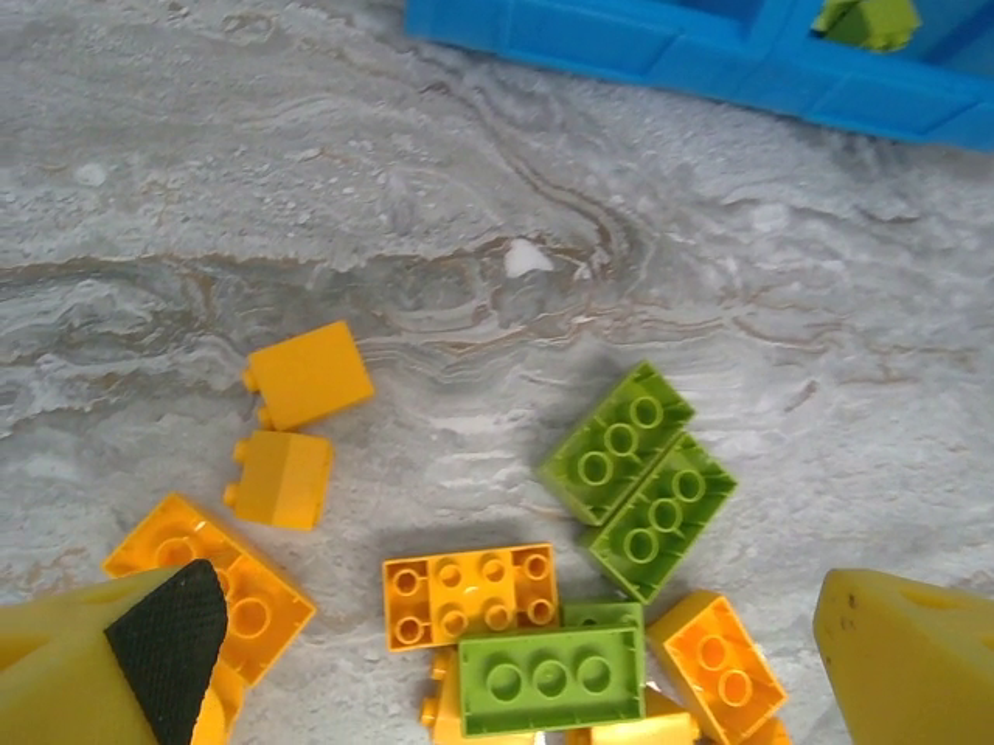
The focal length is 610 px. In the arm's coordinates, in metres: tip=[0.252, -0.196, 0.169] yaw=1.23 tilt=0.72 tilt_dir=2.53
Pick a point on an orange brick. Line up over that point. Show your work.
Orange brick: at (446, 596)
Spot straight below the gripper: (428, 558)
Error right in the picture ≈ 0.007 m
Error up in the picture ≈ -0.013 m
Picture right, in the arm's axes = (cos(yaw), sin(yaw)) = (cos(1.23), sin(1.23)) = (0.334, 0.942)
Picture up, in the arm's axes = (-sin(yaw), cos(yaw)) = (-0.942, 0.334)
Move = error right × picture right + error up × picture up = 0.007 × (0.334, 0.942) + (-0.013) × (-0.942, 0.334) = (0.015, 0.002) m
Target = tip + move = (0.252, -0.196) + (0.015, 0.002) = (0.267, -0.194) m
Distance to move = √(0.015² + 0.002²) = 0.015 m
Already lined up (within 0.02 m)? 0.015 < 0.02, so yes
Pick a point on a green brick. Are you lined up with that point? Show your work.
Green brick: at (606, 457)
Spot straight below the gripper: (428, 558)
Error right in the picture ≈ 0.069 m
Error up in the picture ≈ 0.038 m
Picture right, in the arm's axes = (cos(yaw), sin(yaw)) = (cos(1.23), sin(1.23)) = (0.334, 0.942)
Picture up, in the arm's axes = (-sin(yaw), cos(yaw)) = (-0.942, 0.334)
Move = error right × picture right + error up × picture up = 0.069 × (0.334, 0.942) + 0.038 × (-0.942, 0.334) = (-0.013, 0.078) m
Target = tip + move = (0.252, -0.196) + (-0.013, 0.078) = (0.239, -0.118) m
Distance to move = √((-0.013)² + 0.078²) = 0.079 m
Lined up (within 0.02 m)? 0.079 ≥ 0.02, so no
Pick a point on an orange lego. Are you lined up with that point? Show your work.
Orange lego: at (308, 376)
Spot straight below the gripper: (428, 558)
Error right in the picture ≈ -0.047 m
Error up in the picture ≈ 0.066 m
Picture right, in the arm's axes = (cos(yaw), sin(yaw)) = (cos(1.23), sin(1.23)) = (0.334, 0.942)
Picture up, in the arm's axes = (-sin(yaw), cos(yaw)) = (-0.942, 0.334)
Move = error right × picture right + error up × picture up = -0.047 × (0.334, 0.942) + 0.066 × (-0.942, 0.334) = (-0.078, -0.022) m
Target = tip + move = (0.252, -0.196) + (-0.078, -0.022) = (0.174, -0.218) m
Distance to move = √((-0.078)² + (-0.022)²) = 0.081 m
Lined up (within 0.02 m)? 0.081 ≥ 0.02, so no
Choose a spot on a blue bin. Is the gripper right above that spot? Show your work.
Blue bin: at (750, 53)
Spot straight below the gripper: (428, 558)
Error right in the picture ≈ 0.126 m
Error up in the picture ≈ 0.207 m
Picture right, in the arm's axes = (cos(yaw), sin(yaw)) = (cos(1.23), sin(1.23)) = (0.334, 0.942)
Picture up, in the arm's axes = (-sin(yaw), cos(yaw)) = (-0.942, 0.334)
Move = error right × picture right + error up × picture up = 0.126 × (0.334, 0.942) + 0.207 × (-0.942, 0.334) = (-0.153, 0.188) m
Target = tip + move = (0.252, -0.196) + (-0.153, 0.188) = (0.099, -0.008) m
Distance to move = √((-0.153)² + 0.188²) = 0.242 m
Lined up (within 0.02 m)? 0.242 ≥ 0.02, so no
